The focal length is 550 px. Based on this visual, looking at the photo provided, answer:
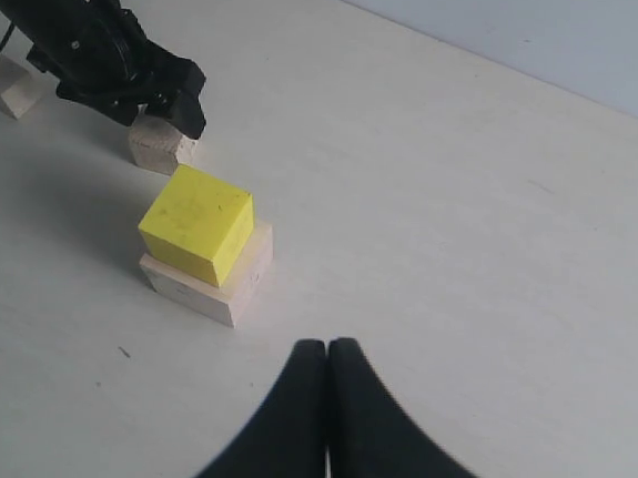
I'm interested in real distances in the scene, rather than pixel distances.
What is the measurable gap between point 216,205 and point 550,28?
42.9 centimetres

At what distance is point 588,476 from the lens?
0.47m

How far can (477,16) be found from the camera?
2.038 ft

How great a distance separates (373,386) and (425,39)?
2.129 feet

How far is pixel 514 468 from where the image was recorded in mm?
472

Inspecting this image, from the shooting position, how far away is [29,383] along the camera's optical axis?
477 mm

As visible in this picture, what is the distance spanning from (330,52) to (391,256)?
0.886ft

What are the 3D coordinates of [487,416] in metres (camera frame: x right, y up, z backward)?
(0.149, -0.156, -0.489)

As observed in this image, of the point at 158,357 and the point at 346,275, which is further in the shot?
the point at 346,275

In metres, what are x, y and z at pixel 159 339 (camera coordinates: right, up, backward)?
(-0.144, -0.091, -0.498)

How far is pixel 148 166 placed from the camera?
565 mm

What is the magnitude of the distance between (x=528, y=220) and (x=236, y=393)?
342 mm

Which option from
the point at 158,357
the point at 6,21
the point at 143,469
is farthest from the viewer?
the point at 6,21

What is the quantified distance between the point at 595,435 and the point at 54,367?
476 millimetres

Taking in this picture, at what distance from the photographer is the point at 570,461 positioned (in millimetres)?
477

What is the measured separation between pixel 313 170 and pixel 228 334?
0.20m

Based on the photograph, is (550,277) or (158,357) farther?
(550,277)

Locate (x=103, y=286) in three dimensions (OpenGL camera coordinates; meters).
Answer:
(-0.201, -0.044, -0.515)

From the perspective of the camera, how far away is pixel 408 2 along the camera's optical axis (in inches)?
25.47

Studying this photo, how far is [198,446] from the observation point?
0.46 meters

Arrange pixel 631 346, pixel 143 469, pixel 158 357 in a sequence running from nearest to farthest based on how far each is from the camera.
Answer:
pixel 143 469
pixel 158 357
pixel 631 346

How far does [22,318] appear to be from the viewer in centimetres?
49.9

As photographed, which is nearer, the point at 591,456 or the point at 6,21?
the point at 591,456
